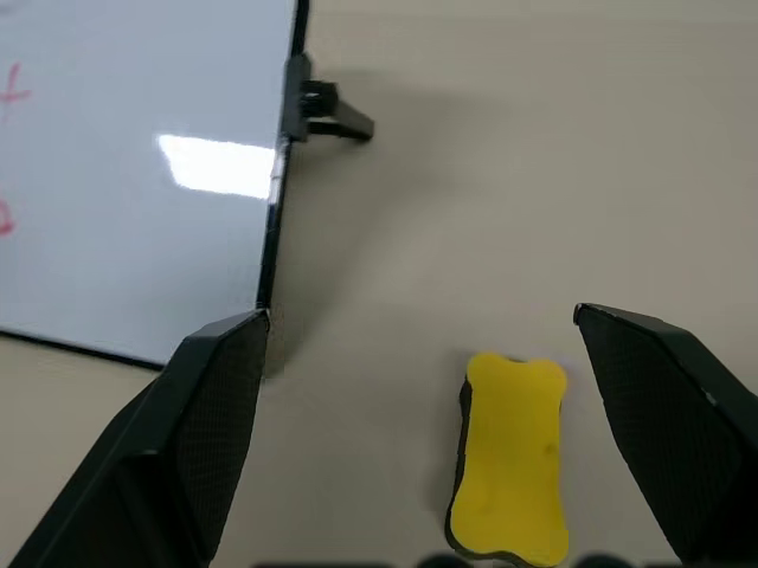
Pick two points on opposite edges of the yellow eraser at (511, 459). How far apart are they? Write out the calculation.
Real span ≈ 3.3 cm
Edge pixels: (458, 453), (558, 465)
Span in pixels = √((558 - 458)² + (465 - 453)²) = 101 px
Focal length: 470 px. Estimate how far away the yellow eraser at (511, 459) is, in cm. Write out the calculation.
Depth = focal length × real span / span in pixels = 470 × 3.3 / 101 = 15.4 cm
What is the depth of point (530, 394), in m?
0.166
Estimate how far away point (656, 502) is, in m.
0.075
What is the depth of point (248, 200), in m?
0.184
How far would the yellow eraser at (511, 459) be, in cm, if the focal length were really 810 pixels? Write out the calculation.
Depth = focal length × real span / span in pixels = 810 × 3.3 / 101 = 26.5 cm
